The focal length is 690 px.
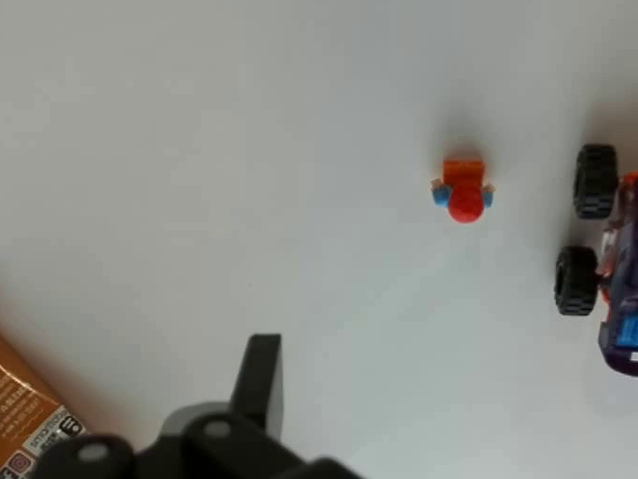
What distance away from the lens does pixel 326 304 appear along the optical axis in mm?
302

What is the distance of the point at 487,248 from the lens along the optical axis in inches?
11.16

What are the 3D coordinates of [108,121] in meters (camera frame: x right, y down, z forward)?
(-0.084, -0.047, 0.283)

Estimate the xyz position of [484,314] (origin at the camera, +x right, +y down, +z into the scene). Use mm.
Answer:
(71, 32, 295)

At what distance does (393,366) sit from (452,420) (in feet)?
0.132

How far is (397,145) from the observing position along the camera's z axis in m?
0.272

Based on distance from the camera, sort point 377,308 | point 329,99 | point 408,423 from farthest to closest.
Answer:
point 408,423 > point 377,308 > point 329,99

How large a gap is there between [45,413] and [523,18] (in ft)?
0.863

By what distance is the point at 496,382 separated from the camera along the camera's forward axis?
30.6 cm

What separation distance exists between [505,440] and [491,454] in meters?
0.011

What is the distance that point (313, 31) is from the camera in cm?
26.0

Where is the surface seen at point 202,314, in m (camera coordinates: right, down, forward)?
(-0.052, 0.034, 0.311)

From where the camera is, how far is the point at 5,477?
1.018 ft

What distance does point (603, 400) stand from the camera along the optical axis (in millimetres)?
303

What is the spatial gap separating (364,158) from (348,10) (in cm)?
5.5

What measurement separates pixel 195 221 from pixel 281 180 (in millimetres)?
42

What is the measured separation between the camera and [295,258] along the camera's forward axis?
0.968ft

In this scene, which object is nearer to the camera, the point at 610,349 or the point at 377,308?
the point at 610,349

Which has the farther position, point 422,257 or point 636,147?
point 422,257

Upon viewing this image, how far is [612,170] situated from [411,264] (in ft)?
0.285

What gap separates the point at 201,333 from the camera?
0.315 metres

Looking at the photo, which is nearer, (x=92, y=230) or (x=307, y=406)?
(x=92, y=230)

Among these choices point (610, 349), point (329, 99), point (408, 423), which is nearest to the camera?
point (610, 349)
